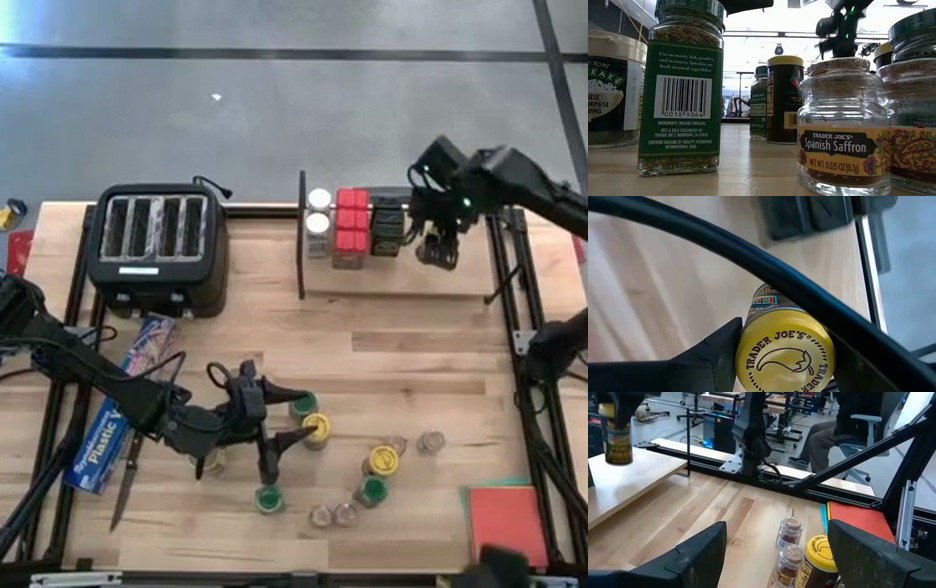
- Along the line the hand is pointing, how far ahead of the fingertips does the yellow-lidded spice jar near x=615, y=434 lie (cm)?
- About 30.6 cm, forward only.
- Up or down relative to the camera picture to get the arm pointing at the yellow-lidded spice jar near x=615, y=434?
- That's a move up.
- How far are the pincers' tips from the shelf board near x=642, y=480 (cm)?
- Approximately 42.9 cm.
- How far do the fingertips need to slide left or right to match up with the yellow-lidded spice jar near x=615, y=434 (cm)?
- Just about 26.8 cm left.
